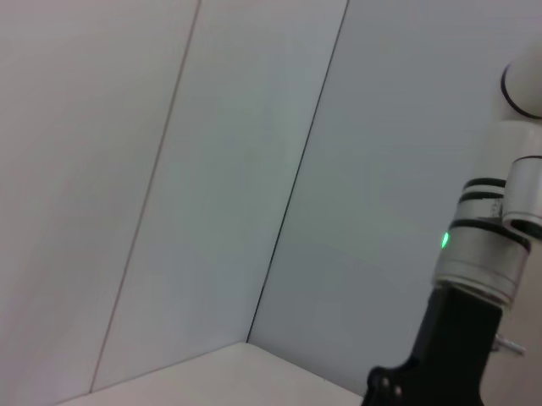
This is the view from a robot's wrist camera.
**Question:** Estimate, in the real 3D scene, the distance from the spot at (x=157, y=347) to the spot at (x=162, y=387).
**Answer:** About 5.2 centimetres, straight-line.

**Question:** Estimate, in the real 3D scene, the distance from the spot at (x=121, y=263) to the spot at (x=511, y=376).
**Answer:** About 88.7 centimetres, straight-line.

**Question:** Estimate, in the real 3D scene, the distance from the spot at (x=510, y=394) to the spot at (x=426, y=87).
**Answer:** About 67.7 centimetres, straight-line.

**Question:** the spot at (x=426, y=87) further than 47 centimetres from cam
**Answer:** yes

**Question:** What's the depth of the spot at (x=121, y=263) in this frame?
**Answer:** 57.8 centimetres from the camera.

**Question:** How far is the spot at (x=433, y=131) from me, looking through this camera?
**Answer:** That's 84.6 centimetres.

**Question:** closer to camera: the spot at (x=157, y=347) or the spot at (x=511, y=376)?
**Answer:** The spot at (x=157, y=347) is nearer the lens.

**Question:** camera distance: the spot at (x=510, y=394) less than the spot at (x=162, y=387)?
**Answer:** no

